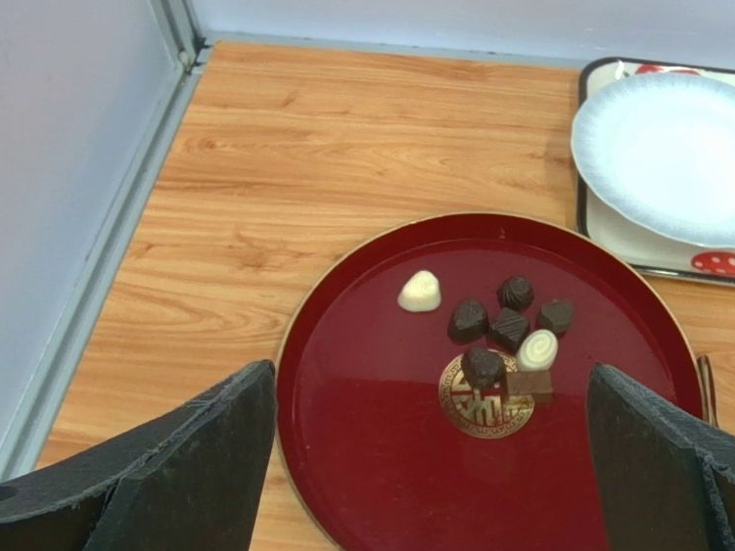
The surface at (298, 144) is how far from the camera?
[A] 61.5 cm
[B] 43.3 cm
[A] 61.5 cm
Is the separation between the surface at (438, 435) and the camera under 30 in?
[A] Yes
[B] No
[A] Yes
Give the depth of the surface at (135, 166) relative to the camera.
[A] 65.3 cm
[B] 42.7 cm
[A] 65.3 cm
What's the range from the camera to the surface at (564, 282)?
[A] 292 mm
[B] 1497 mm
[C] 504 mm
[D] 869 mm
[C] 504 mm
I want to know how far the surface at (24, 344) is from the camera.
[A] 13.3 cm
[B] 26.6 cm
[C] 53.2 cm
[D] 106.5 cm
[C] 53.2 cm
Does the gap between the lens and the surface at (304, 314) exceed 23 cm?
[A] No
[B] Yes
[B] Yes
